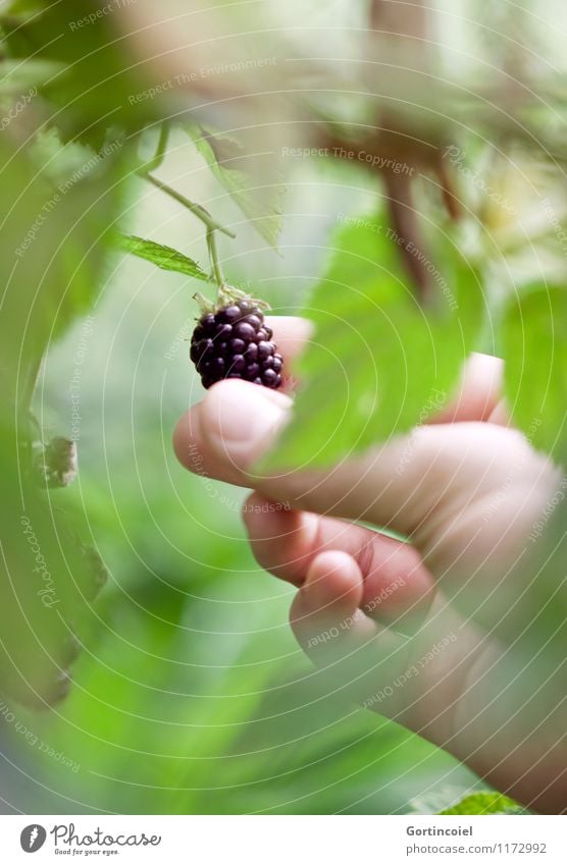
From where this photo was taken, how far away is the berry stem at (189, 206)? 23.8 centimeters or so.
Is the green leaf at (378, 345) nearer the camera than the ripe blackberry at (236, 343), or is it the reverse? The green leaf.
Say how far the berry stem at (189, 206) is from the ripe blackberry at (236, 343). The distance is about 3.0 centimeters.
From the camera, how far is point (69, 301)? Estimated at 23.5 centimeters.
